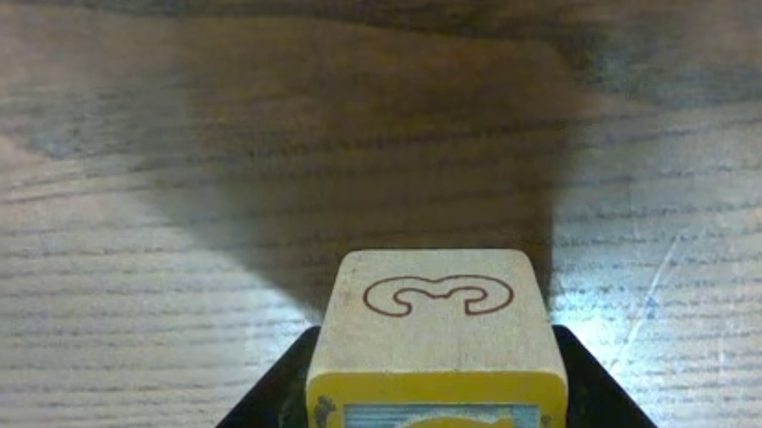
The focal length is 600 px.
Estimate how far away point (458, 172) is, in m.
0.089
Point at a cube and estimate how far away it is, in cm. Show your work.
Position in the image: (436, 371)
Opposite edges: (310, 366), (561, 366)
Span in the image = 561 - 310 = 251 px
Real span ≈ 3.0 cm
Depth = focal length · real span / span in the image = 600 · 3.0 / 251 = 7.2 cm
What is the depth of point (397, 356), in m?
0.072
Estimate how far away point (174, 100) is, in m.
0.085
